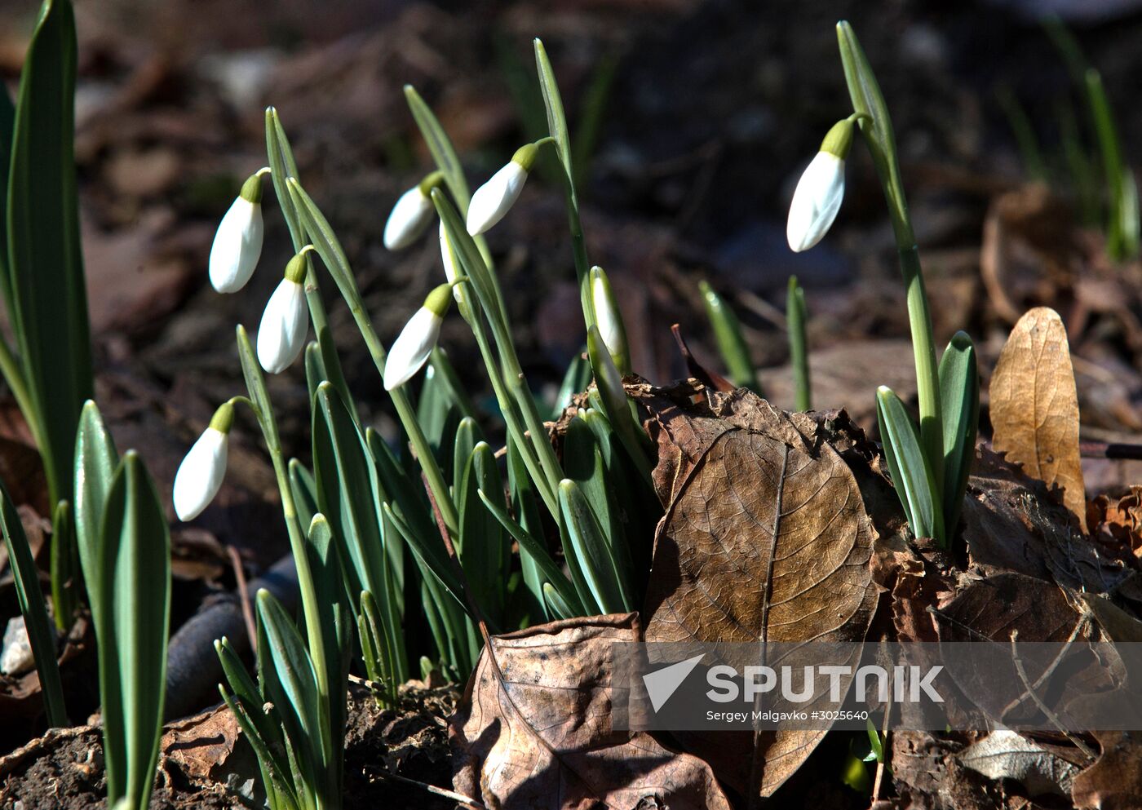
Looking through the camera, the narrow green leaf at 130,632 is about 0.243m away.
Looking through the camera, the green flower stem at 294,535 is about 0.271m away.
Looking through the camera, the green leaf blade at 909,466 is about 0.277m away.
